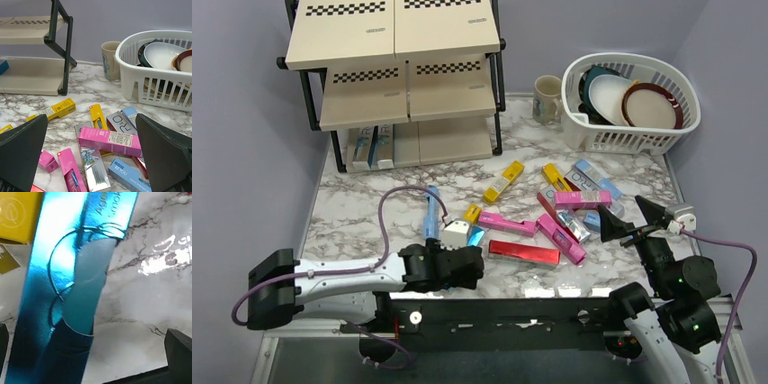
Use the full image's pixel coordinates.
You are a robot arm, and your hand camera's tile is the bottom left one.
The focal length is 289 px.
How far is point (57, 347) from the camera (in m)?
0.14
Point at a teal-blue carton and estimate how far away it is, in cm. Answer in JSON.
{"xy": [80, 246], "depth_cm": 12.9}
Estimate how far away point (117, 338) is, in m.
0.20
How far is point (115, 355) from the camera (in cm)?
20.0
